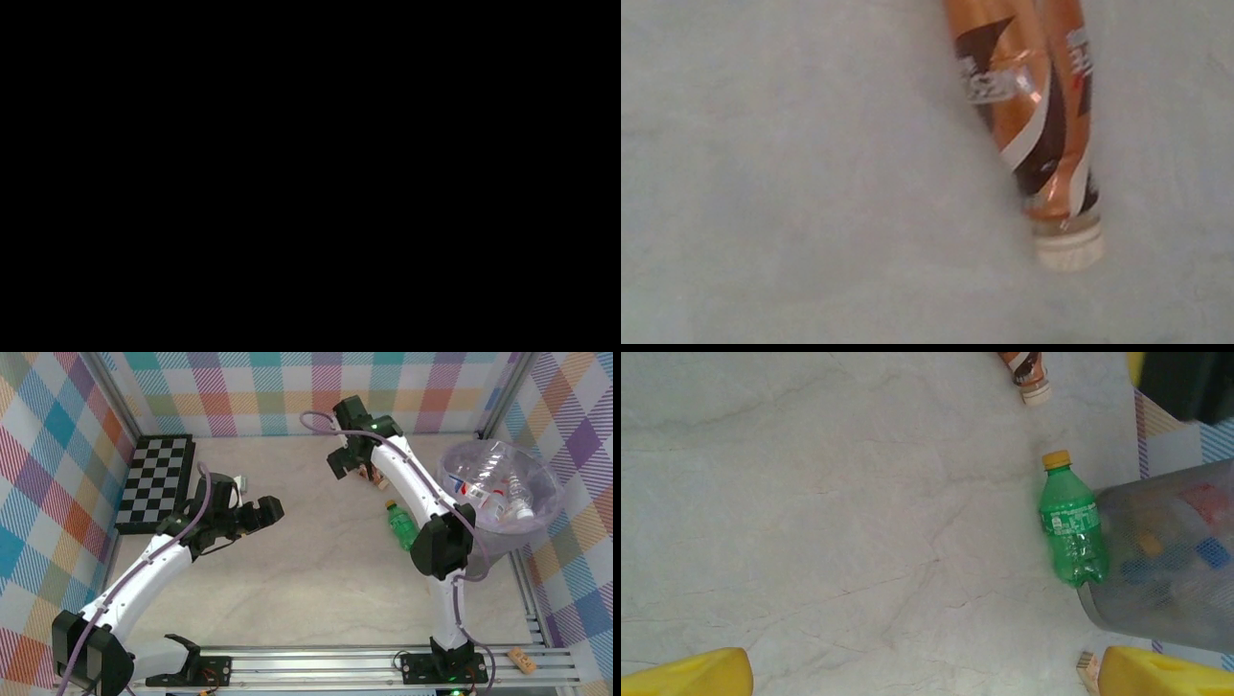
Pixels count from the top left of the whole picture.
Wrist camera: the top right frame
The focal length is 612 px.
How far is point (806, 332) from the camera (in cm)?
27.3
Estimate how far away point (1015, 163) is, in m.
0.27
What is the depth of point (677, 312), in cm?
25.9
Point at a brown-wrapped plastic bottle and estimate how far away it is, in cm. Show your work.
Location: (1023, 110)
Endpoints: (972, 105), (1091, 73)
Size in pixels = √((1091 - 972)² + (105 - 73)²) = 123 px
Physical size ≈ 5.3 cm
Distance = focal length × physical size / size in pixels = 612 × 5.3 / 123 = 26.4 cm
